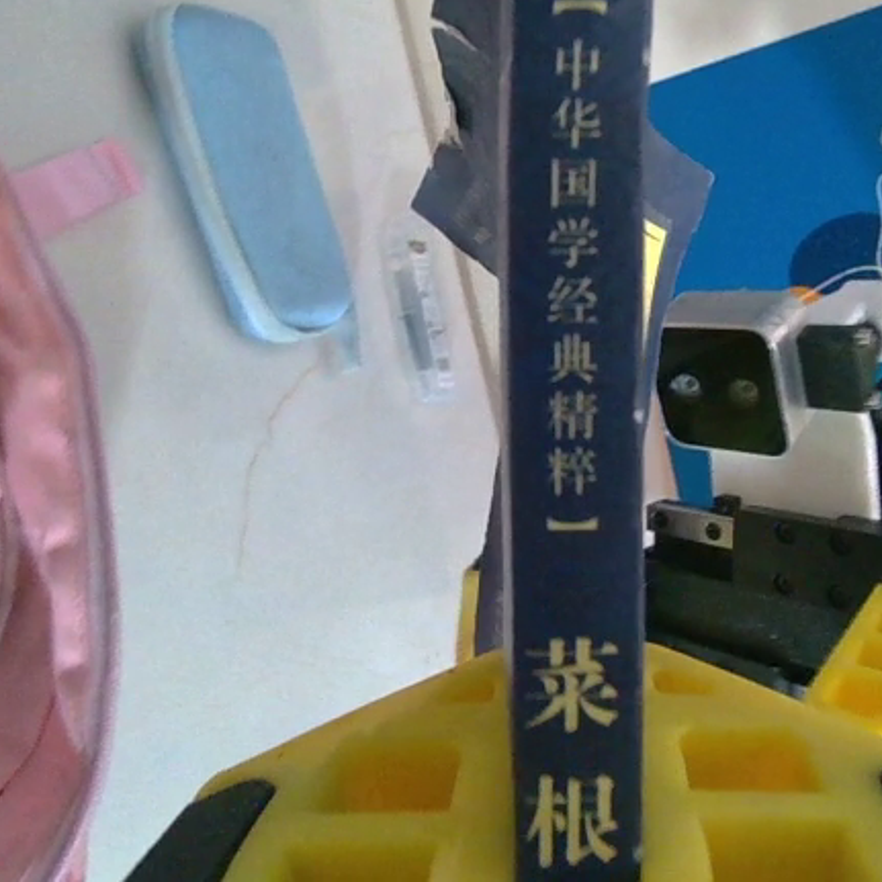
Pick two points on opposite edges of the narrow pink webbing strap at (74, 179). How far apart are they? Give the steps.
Physical size ≈ 2.6 cm
Opposite edges: (63, 156), (91, 213)
Size in the image = √((91 - 63)² + (213 - 156)²) = 64 px
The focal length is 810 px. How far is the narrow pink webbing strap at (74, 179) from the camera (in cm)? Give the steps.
Depth = focal length · physical size / size in the image = 810 · 2.6 / 64 = 32.9 cm
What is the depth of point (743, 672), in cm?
23.2
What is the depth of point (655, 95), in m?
0.69
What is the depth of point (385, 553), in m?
0.51
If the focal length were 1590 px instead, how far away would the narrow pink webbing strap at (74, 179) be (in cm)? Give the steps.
Depth = focal length · physical size / size in the image = 1590 · 2.6 / 64 = 64.6 cm
